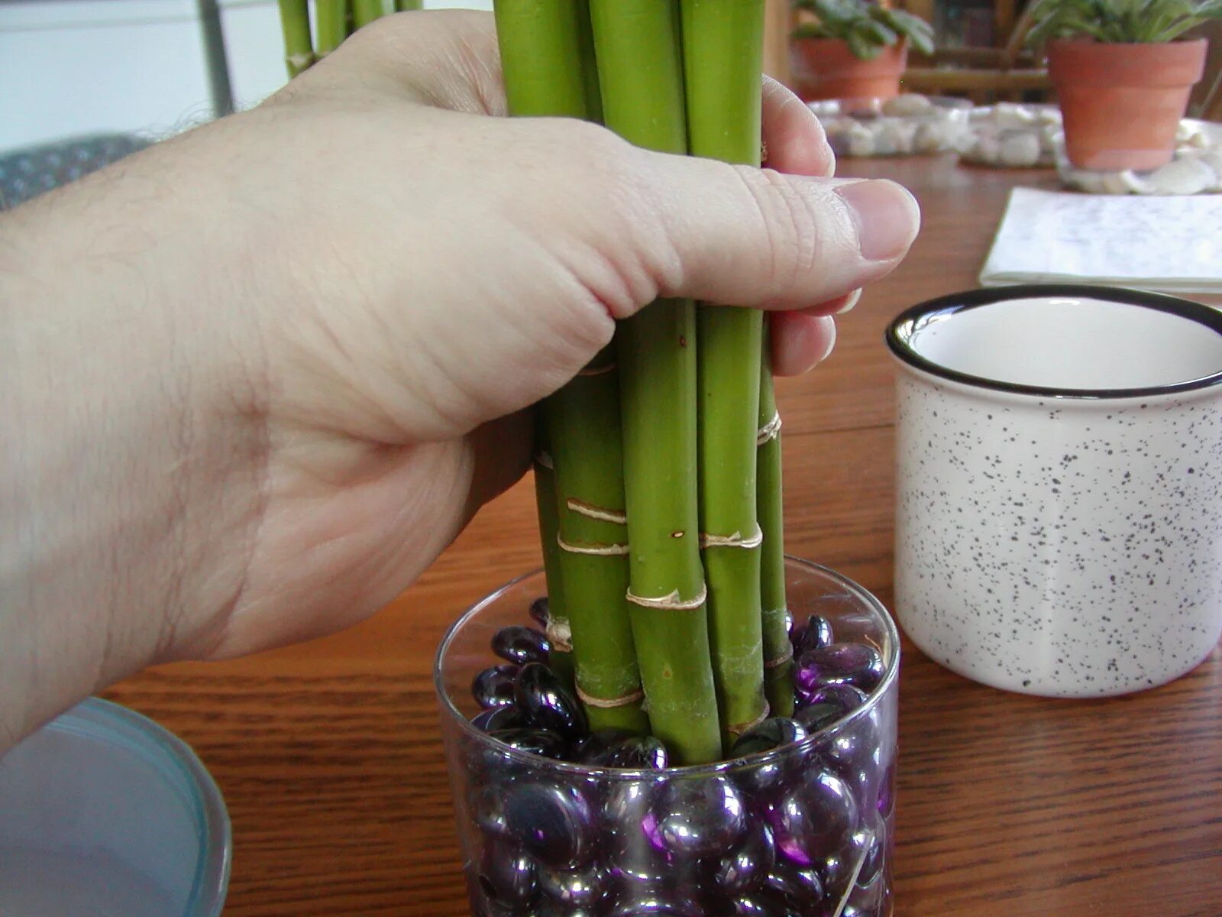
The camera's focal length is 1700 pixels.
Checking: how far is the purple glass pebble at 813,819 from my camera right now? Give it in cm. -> Around 34.3 centimetres.
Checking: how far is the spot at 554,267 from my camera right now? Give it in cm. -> Around 33.9 centimetres.
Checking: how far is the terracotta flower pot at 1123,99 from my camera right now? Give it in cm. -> Around 99.6 centimetres.
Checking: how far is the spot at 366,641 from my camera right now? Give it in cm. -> Around 52.9 centimetres.
